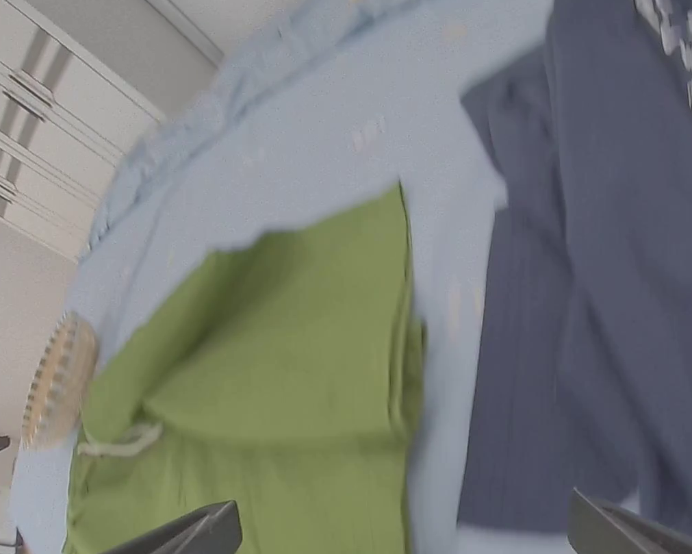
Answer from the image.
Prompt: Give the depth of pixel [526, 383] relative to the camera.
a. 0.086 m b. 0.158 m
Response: b

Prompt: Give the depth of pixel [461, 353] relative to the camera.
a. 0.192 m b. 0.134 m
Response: a

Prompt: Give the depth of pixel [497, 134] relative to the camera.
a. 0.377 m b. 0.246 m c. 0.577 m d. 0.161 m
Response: b

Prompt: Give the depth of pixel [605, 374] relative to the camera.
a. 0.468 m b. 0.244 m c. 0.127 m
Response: c

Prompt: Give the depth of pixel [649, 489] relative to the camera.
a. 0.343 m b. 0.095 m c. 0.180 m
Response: b

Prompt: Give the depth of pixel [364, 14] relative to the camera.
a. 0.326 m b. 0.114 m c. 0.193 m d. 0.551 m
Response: d

